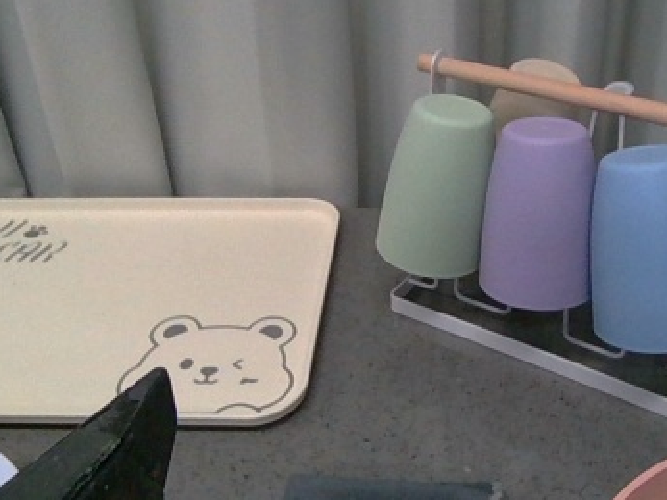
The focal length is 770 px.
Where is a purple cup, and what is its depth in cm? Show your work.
Location: (539, 189)
Edge pixels: (532, 308), (542, 118)
Size in the image = √((542 − 532)² + (308 − 118)²) = 190 px
Actual size ≈ 11.8 cm
Distance = focal length × actual size / size in the image = 770 × 11.8 / 190 = 47.8 cm
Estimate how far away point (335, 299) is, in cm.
59.2
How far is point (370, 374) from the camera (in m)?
0.518
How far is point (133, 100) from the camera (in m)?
0.669
